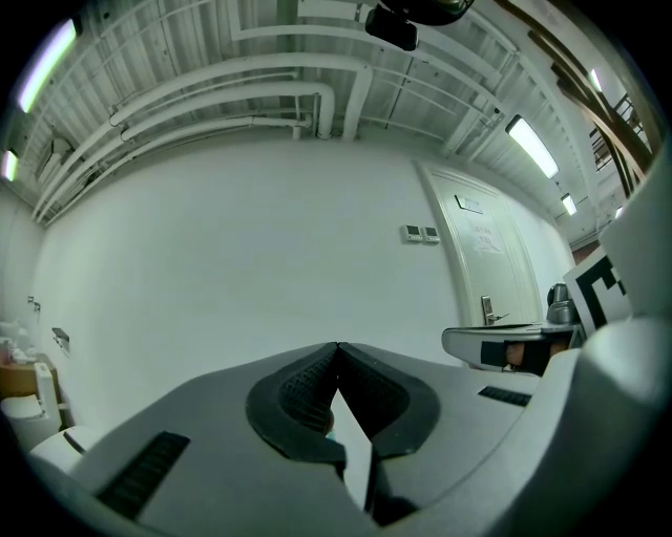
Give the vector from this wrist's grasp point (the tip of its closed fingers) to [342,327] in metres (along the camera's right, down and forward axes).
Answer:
(0.017, 0.171, 0.445)

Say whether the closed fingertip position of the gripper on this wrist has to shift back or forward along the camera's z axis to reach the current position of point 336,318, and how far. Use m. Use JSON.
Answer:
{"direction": "forward", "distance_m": 0.454}

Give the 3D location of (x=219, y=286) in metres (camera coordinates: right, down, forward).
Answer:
(-0.451, 0.080, 0.537)

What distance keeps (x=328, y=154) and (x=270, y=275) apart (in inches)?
33.25

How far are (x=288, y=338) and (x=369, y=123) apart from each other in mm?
1809

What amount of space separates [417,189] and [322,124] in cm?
78.4

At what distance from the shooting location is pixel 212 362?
438 millimetres

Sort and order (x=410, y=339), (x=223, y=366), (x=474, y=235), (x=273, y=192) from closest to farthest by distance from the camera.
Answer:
(x=223, y=366) < (x=410, y=339) < (x=273, y=192) < (x=474, y=235)

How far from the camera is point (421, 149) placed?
1.168 metres

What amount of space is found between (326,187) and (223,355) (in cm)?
88.1

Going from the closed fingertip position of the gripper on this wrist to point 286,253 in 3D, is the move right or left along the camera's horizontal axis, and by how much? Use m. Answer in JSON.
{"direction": "left", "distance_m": 0.209}

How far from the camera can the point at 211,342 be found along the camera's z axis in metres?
0.462

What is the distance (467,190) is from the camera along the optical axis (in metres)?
1.073

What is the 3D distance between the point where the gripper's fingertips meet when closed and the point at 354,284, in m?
0.516

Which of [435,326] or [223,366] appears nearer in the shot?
[223,366]

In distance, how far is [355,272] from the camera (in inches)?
25.25

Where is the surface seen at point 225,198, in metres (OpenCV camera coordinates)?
(-0.566, -0.346, 0.681)

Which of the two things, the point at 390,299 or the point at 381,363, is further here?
the point at 390,299

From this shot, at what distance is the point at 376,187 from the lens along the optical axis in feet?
2.773

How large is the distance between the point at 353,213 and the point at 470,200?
1.101 meters

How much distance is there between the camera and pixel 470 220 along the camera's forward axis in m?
0.928

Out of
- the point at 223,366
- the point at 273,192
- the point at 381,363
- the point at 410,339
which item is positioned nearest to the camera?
the point at 381,363

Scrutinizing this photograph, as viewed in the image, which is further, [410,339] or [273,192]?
[273,192]

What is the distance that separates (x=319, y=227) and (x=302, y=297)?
0.317 metres

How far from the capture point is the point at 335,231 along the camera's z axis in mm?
696

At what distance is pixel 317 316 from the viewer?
556mm

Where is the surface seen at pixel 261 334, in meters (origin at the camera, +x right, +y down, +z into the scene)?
(-0.260, 0.239, 0.505)
